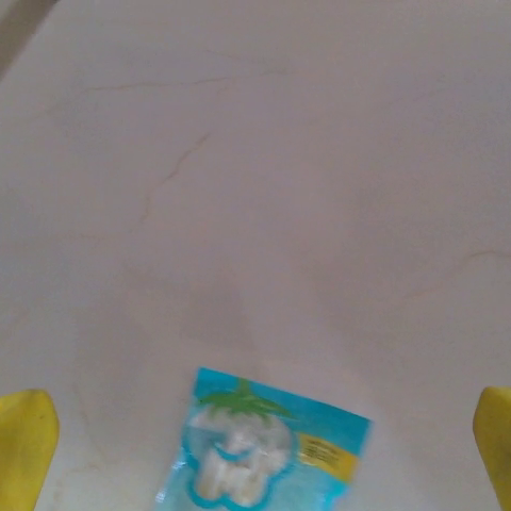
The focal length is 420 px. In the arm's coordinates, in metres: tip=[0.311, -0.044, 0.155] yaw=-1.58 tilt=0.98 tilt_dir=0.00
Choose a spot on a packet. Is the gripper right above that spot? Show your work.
Packet: at (265, 447)
Where the gripper would land: (271, 456)
Offset right in the image ≈ -0.002 m
Offset up in the image ≈ 0.004 m
Image right, in the arm's axes = (cos(yaw), sin(yaw)) = (cos(-1.58), sin(-1.58)) = (-0.009, -1.000)
Image up, in the arm's axes = (-sin(yaw), cos(yaw)) = (1.000, -0.009)
Move = offset right · image right + offset up · image up = -0.002 · (-0.009, -1.000) + 0.004 · (1.000, -0.009) = (0.004, 0.002) m
Target = tip + move = (0.311, -0.044) + (0.004, 0.002) = (0.315, -0.042) m
Length of the move = √(0.004² + 0.002²) = 0.004 m
Lined up (within 0.02 m)? 0.004 < 0.02, so yes
